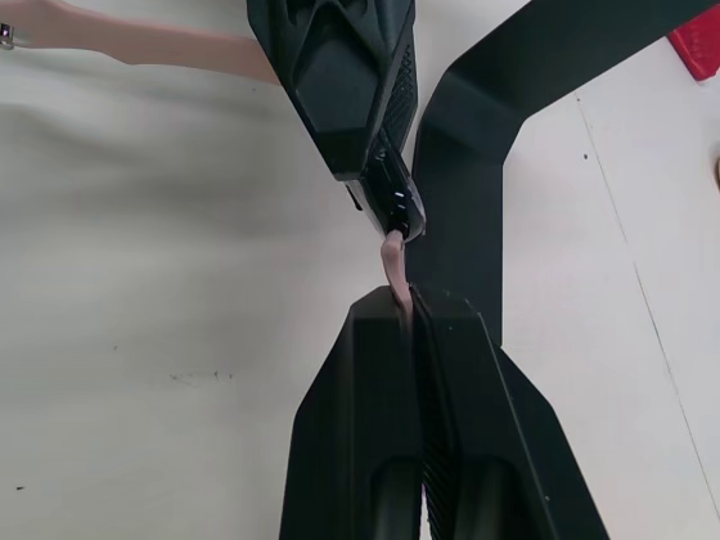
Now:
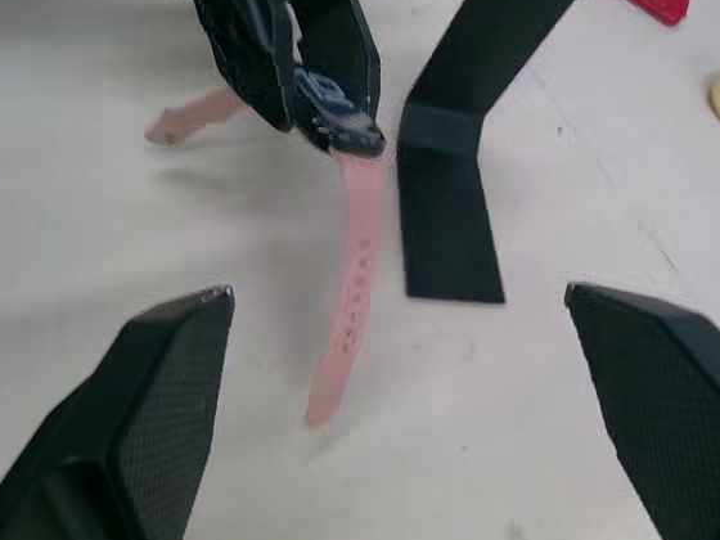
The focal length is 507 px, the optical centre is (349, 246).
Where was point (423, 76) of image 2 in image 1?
[483, 47]
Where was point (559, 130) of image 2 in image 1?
[585, 157]
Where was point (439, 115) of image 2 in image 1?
[479, 99]
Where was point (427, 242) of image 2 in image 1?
[431, 246]
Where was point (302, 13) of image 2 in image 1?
out of view
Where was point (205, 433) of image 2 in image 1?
on the gripper
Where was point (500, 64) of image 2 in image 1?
[576, 63]
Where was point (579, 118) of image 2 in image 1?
[605, 150]
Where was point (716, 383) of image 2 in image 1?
on the gripper
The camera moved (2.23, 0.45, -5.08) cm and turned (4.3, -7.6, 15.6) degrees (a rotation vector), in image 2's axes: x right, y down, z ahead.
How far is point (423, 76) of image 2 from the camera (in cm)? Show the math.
Same point in image 1: (483, 47)
Lens distortion: small
With the camera's turn undone = (483, 47) rotated by (-4.3, 7.6, -15.6) degrees = (497, 45)
Shift in x = 497 - 423 = 74 px
Pixels from centre = 497 - 349 = 148 px
Depth = (focal length * move right - pixels from centre * move ahead) / shift = (507 * 2.23 - 148 * (-5.08)) / 74 = (1130.61 - (-751.84)) / 74 = 1882.45 / 74 = 25.4 cm
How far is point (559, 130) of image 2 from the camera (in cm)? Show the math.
Same point in image 1: (585, 157)
Lens distortion: small
With the camera's turn undone = (585, 157) rotated by (-4.3, 7.6, -15.6) degrees = (637, 118)
Shift in x = 637 - 559 = 78 px
Pixels from centre = 637 - 349 = 288 px
Depth = (focal length * move right - pixels from centre * move ahead) / shift = (507 * 2.23 - 288 * (-5.08)) / 78 = (1130.61 - (-1463.04)) / 78 = 2593.65 / 78 = 33.3 cm
